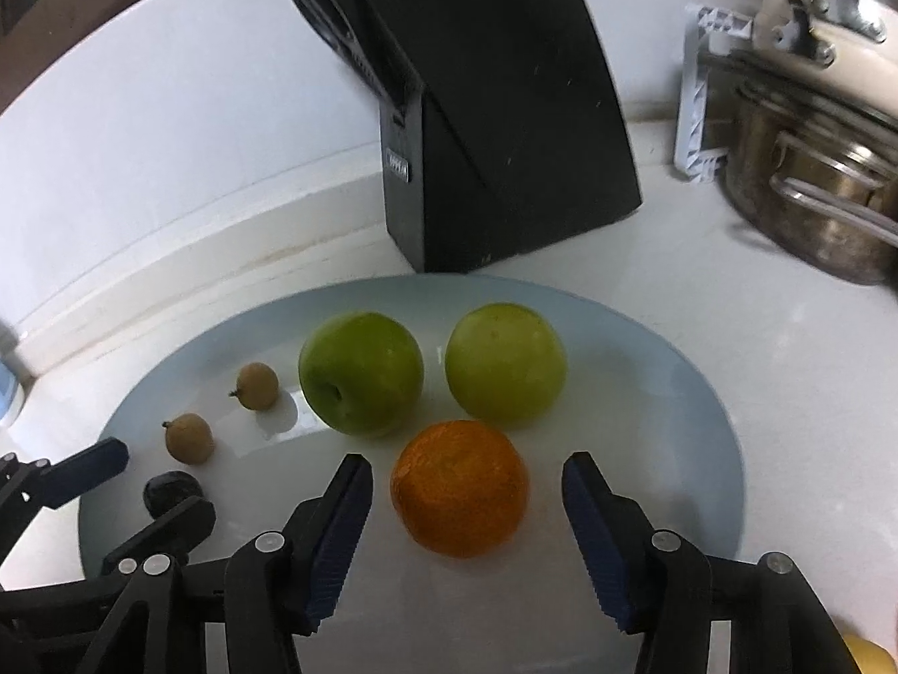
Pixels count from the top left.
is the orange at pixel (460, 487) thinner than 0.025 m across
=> No.
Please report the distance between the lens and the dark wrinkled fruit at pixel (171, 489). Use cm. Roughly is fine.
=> ~14 cm.
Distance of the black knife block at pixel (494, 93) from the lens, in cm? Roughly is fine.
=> ~18 cm.
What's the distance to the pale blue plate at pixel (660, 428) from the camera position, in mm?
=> ~150 mm.
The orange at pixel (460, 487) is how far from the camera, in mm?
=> ~117 mm.
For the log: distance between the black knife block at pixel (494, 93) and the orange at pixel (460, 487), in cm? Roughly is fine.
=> ~18 cm.
